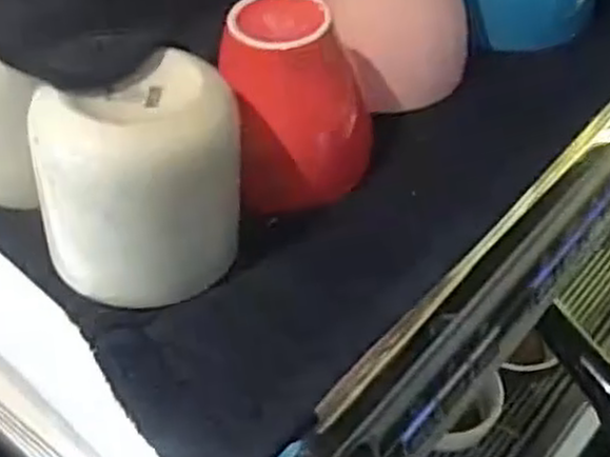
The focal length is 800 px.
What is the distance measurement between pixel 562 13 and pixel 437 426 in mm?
242

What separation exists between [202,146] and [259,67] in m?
0.055

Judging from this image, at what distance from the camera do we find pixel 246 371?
1.061 ft

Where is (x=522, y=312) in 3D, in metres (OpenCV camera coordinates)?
(0.124, 0.048, 0.463)

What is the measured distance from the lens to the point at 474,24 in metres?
0.452

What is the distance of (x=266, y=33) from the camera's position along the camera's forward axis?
35.3 centimetres

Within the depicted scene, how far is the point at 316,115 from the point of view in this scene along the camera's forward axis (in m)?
0.367

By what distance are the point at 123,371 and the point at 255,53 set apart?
147 mm

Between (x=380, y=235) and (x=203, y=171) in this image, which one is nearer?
(x=203, y=171)

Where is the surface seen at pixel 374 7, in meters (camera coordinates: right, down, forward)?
(0.034, -0.109, 0.398)

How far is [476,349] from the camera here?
42.9cm

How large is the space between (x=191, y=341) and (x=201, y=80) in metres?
0.107

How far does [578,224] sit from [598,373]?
0.115 m

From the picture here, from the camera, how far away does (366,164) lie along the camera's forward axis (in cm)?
39.0

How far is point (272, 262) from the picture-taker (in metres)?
0.359

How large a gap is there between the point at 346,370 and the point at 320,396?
0.058 ft

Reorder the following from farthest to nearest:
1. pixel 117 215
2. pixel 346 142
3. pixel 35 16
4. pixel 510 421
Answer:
1. pixel 510 421
2. pixel 346 142
3. pixel 35 16
4. pixel 117 215

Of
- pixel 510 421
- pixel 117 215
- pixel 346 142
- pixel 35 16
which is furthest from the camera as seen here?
pixel 510 421

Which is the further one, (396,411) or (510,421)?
(510,421)

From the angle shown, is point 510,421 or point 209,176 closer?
point 209,176

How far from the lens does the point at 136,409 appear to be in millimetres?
304

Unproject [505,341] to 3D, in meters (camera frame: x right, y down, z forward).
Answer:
(0.113, 0.064, 0.457)

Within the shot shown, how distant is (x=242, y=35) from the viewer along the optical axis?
350 mm
